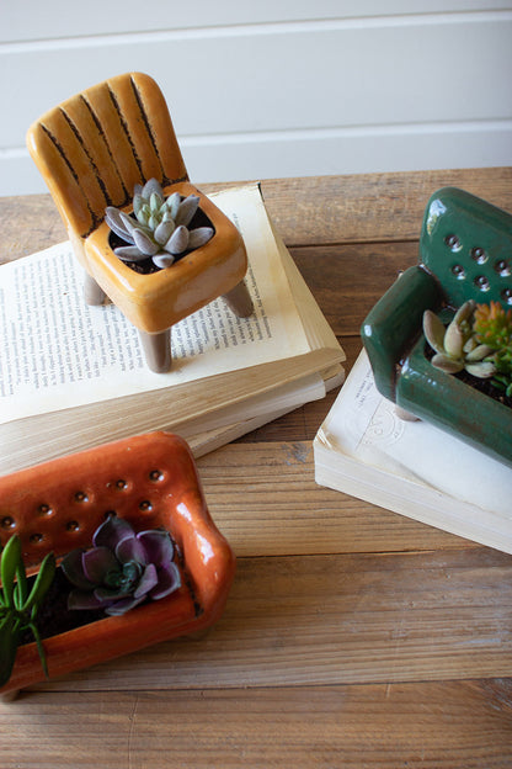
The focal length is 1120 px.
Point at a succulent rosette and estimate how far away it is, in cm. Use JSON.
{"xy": [121, 568], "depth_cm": 51.1}
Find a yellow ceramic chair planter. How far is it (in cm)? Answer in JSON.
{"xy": [108, 176], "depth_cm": 59.2}
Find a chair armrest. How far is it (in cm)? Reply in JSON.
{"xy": [398, 324], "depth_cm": 54.1}
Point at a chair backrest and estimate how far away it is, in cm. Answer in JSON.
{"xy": [105, 148], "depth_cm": 58.5}
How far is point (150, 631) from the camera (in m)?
0.50
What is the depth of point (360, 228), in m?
0.70
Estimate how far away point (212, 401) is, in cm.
59.9
